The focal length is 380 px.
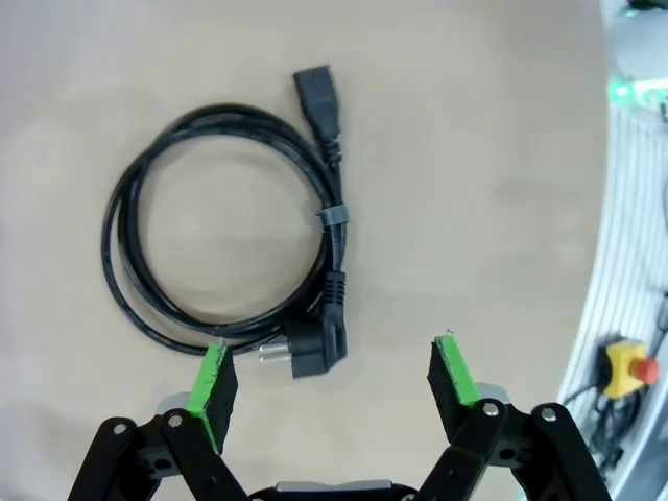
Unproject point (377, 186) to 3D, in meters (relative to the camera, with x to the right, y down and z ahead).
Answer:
(0.029, -0.047, 0.246)

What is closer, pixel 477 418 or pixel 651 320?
pixel 477 418

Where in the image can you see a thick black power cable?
(331, 216)

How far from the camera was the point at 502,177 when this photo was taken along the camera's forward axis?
0.857 ft

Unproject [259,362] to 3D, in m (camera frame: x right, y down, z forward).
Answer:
(-0.050, 0.071, 0.247)

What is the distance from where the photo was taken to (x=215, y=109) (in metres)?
0.22

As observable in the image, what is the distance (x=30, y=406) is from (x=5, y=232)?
0.14 meters

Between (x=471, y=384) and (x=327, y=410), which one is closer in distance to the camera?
(x=471, y=384)

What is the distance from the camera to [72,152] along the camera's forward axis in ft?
0.68

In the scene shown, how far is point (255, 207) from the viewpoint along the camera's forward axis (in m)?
0.23

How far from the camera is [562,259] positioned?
28.1 cm

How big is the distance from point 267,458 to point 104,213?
0.21m

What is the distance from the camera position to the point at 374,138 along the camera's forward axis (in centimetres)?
24.1

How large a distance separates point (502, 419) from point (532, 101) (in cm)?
26.4

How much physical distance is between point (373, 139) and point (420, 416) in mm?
211

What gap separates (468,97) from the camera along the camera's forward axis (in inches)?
9.80

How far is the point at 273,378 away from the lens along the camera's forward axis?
0.820 ft

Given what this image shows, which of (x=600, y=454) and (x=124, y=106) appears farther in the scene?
(x=600, y=454)
